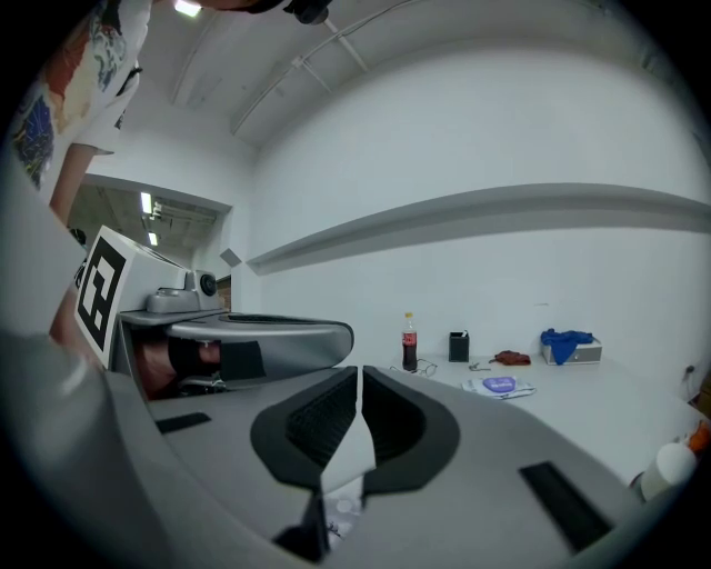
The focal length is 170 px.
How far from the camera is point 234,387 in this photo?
6.8 centimetres

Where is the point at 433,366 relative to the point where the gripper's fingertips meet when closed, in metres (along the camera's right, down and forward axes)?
(0.330, 0.310, 0.539)

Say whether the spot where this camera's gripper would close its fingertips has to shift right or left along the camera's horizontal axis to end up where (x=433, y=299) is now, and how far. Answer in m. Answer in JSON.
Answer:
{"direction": "right", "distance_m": 0.385}

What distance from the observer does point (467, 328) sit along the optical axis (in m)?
0.708

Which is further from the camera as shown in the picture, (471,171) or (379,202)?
(379,202)

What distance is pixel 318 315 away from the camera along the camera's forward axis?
47.71 inches

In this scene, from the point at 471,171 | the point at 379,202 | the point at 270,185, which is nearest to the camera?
the point at 471,171

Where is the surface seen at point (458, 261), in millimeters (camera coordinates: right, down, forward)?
(486, -101, 749)

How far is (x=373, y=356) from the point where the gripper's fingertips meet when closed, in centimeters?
94.3

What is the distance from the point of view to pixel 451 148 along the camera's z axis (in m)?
0.625

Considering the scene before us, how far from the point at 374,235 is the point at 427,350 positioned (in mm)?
722

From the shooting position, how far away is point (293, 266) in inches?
55.02

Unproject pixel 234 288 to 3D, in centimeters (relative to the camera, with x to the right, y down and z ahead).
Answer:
(-144.2, 7.1, 168.9)

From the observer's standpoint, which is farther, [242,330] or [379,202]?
[379,202]

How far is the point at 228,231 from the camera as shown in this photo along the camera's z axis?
1.558 metres

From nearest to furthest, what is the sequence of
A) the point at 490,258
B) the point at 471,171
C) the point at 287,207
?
the point at 471,171 < the point at 490,258 < the point at 287,207

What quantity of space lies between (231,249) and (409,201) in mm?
1772

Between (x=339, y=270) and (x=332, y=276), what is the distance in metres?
0.069

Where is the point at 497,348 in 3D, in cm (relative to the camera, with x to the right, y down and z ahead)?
(64.6, 31.0, 62.3)

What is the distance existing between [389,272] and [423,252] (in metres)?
0.219

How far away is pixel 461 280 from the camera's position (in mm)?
736

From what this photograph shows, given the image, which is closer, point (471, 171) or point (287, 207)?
point (471, 171)

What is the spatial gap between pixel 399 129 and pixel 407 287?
93.6 cm

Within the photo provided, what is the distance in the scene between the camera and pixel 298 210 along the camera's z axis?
3.842 feet

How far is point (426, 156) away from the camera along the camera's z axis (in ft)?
2.278

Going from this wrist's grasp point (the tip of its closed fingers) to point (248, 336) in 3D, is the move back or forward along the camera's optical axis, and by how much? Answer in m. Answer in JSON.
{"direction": "back", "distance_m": 0.033}

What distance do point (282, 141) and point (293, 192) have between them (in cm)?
95.0
